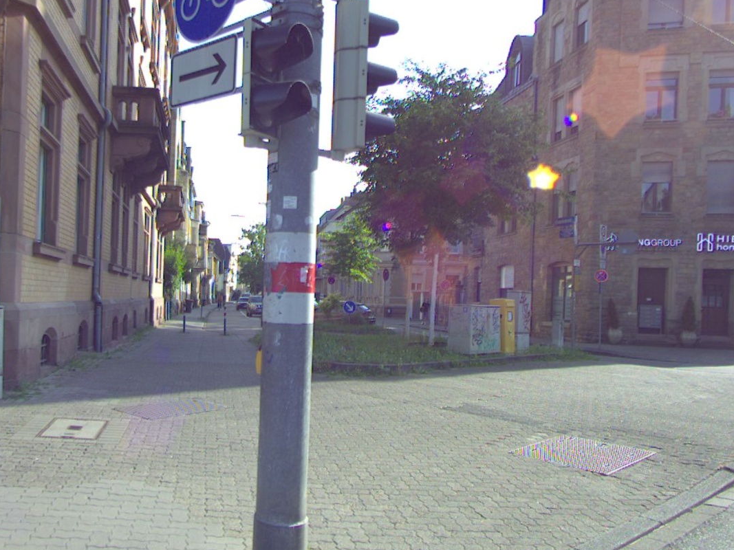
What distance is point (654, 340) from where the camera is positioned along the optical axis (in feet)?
96.2

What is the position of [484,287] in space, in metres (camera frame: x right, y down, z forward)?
(6.40, 0.74, 40.30)

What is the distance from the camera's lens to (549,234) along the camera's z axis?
33.5 m

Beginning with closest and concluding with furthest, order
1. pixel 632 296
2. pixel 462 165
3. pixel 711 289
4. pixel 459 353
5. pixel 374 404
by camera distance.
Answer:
pixel 374 404 → pixel 459 353 → pixel 462 165 → pixel 632 296 → pixel 711 289

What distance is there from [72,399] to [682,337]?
88.6ft

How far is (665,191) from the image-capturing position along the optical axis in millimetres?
33361

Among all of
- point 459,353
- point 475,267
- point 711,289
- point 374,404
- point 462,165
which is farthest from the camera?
point 475,267

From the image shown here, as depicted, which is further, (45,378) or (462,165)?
(462,165)

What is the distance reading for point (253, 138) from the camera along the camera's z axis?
3.42 meters

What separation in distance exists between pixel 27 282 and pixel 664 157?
89.7 feet

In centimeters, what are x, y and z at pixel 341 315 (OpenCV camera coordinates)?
(-131, 194, 3393)

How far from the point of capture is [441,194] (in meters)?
18.6

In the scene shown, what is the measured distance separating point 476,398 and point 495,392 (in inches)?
25.9

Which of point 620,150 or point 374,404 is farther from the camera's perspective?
point 620,150

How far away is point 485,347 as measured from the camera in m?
15.2

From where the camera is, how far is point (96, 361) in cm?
1101

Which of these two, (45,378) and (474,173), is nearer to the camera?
(45,378)

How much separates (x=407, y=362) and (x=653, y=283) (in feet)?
69.2

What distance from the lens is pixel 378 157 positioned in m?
18.3

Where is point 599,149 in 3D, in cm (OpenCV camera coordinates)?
(918, -486, 3005)

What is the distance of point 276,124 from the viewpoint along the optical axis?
3.45m

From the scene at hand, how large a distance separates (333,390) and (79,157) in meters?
7.02

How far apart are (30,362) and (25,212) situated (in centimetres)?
188
